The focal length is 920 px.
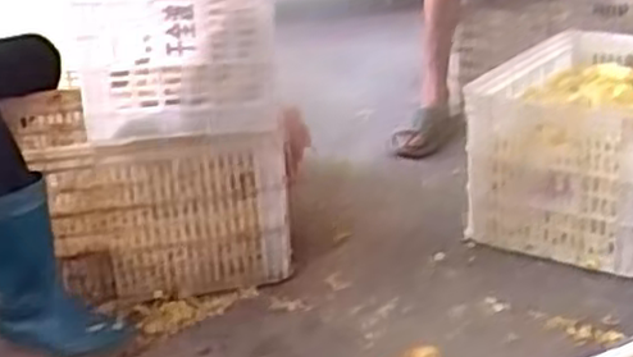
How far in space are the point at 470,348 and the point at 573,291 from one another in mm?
198

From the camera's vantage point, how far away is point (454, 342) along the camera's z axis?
4.591ft

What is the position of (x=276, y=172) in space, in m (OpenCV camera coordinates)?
(-0.066, -0.011, 1.511)

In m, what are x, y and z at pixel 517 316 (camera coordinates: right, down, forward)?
(0.310, 0.214, 1.425)

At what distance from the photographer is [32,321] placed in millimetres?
1385

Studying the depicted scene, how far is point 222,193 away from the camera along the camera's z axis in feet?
4.951

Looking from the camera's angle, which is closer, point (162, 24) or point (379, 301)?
point (162, 24)

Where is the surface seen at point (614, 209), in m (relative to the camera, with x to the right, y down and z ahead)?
(0.485, 0.050, 1.497)

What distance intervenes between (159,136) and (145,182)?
0.265 ft

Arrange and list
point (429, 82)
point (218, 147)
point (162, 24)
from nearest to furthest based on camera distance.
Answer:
point (162, 24) < point (218, 147) < point (429, 82)

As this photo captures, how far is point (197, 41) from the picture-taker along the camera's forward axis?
1353 millimetres

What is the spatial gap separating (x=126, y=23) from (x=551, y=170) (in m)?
0.720

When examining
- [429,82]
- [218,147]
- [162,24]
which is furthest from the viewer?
[429,82]

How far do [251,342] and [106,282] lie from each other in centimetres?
27.5

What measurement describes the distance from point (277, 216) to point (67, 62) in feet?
1.698

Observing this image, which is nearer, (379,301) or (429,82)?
(379,301)

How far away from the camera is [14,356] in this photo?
1.374m

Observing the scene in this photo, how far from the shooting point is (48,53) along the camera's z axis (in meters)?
1.816

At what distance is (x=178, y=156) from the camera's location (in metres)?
1.474

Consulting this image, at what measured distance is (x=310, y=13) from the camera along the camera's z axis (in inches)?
113.08

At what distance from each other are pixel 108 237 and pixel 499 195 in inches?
26.16

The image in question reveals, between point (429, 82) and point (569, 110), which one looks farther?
point (429, 82)

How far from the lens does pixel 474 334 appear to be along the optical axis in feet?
4.609
